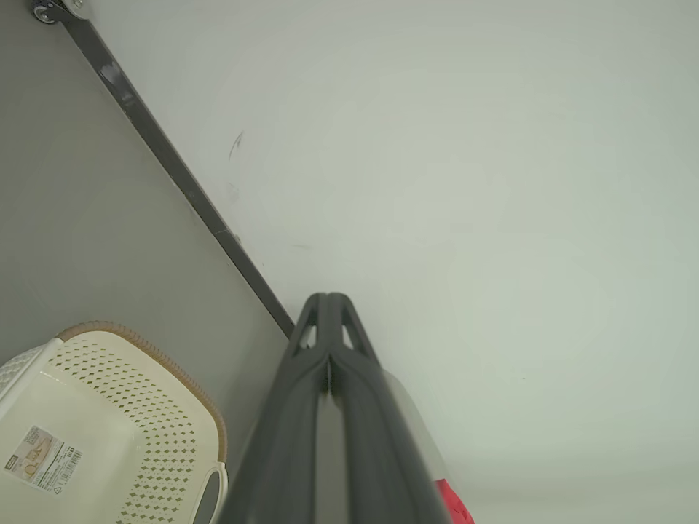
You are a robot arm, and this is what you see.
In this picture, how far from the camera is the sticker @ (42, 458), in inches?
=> Maybe 16.3 inches.
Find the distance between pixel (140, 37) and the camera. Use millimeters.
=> Maybe 626 millimeters.
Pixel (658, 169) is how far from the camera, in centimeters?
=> About 65.3 centimeters.
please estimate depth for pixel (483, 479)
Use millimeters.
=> The depth is 1438 millimeters.
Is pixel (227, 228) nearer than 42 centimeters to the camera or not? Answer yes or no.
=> No
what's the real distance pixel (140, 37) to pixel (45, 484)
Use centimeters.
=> Close to 73.3 centimeters.
